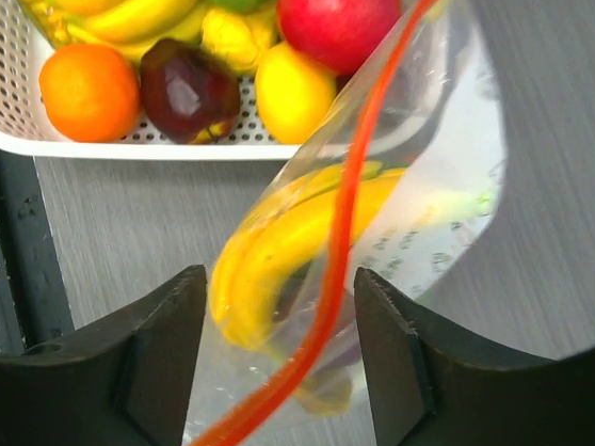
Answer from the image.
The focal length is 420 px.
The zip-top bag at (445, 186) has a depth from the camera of 0.185 m.
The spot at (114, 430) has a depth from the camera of 0.070 m.
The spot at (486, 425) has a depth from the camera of 0.058 m.
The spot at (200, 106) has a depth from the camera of 0.304 m.
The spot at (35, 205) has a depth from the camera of 0.363 m.
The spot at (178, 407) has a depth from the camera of 0.112 m.
